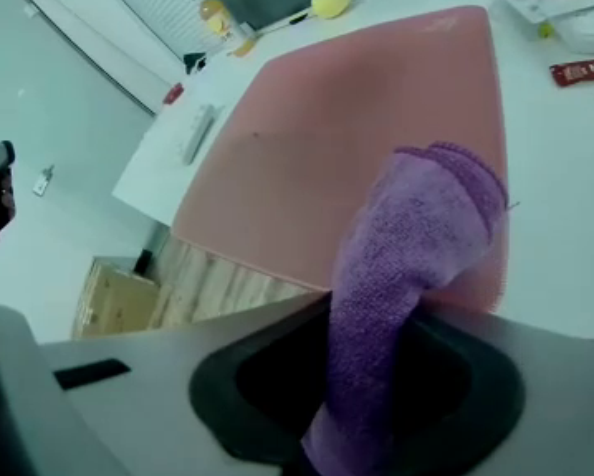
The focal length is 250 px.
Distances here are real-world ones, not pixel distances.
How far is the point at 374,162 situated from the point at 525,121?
141 millimetres

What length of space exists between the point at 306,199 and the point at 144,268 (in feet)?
7.341

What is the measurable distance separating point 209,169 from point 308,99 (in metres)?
0.198

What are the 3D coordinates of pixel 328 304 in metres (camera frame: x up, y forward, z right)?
(-0.026, 0.098, 0.011)

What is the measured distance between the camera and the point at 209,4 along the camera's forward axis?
0.461 metres

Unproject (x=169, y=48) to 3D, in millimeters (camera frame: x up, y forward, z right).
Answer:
(722, 834, -573)

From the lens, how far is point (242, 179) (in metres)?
0.334

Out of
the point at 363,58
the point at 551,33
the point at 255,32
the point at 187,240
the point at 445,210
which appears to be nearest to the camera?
the point at 445,210

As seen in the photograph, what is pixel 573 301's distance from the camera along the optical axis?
3.84 inches

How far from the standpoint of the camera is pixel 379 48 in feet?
0.872

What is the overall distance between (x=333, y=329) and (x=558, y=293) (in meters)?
0.142

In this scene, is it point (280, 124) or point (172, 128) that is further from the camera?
point (172, 128)

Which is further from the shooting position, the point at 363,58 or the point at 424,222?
the point at 363,58

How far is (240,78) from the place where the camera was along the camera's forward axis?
51.2 cm

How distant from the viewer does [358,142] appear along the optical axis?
9.22 inches

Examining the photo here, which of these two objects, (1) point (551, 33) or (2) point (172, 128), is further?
(2) point (172, 128)

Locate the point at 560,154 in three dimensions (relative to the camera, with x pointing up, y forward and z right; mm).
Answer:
(52, 113, 191)

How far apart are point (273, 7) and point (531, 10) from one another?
24.32 inches

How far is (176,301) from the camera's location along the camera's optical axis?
1.733 metres

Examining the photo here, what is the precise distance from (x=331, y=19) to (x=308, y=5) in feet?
0.420

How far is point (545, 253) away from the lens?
114 millimetres

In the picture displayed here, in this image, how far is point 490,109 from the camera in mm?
153

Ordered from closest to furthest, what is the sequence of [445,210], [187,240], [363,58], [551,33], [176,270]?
[445,210], [551,33], [363,58], [187,240], [176,270]
